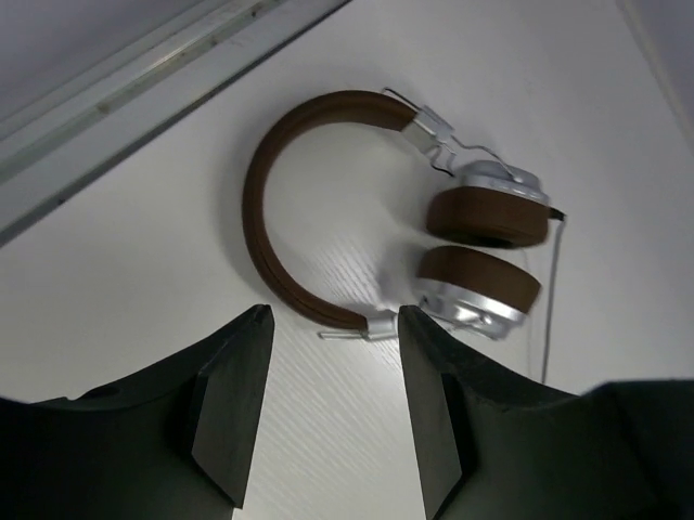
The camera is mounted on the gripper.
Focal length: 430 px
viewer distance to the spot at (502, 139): 33.8 cm
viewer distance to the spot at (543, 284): 35.5 cm
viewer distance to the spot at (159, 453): 6.6 cm
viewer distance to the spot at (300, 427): 28.6 cm
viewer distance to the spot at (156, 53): 26.0 cm
